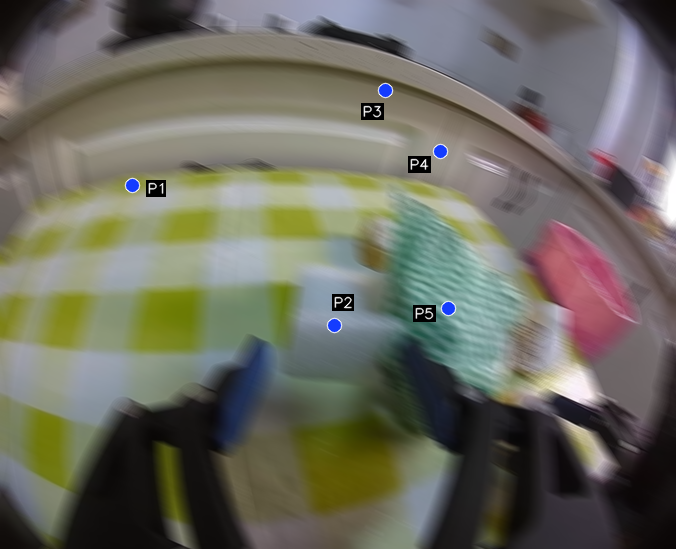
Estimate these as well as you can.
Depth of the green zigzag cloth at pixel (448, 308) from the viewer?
approximately 4.9 inches
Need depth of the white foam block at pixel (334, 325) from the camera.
approximately 5.0 inches
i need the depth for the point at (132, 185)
approximately 10.7 inches
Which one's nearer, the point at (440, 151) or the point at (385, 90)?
the point at (385, 90)
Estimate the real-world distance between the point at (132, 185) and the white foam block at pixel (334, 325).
approximately 14.2 inches
